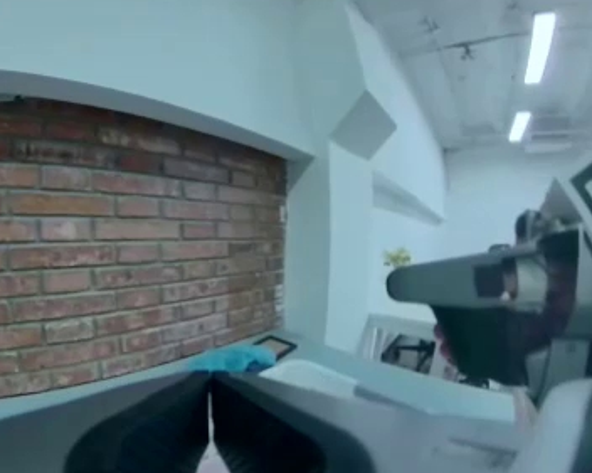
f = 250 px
### Which of point 380,310 and point 249,356 is at the greater distance from the camera? Return JSON.
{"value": "point 380,310"}

### Need to know if point 165,278 is further from the camera than point 296,165. Return JSON.
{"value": false}

### From this vantage point, how far off is point 21,347 (centimetres)? Roughly is fine. Return JSON.
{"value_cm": 29}

### Say the depth of point 21,367. (Unit: centimetres) Roughly is fine. Return JSON.
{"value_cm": 28}

### What distance is point 56,327 from the camera at (centimetres)? Roughly is fine. Return JSON.
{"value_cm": 36}

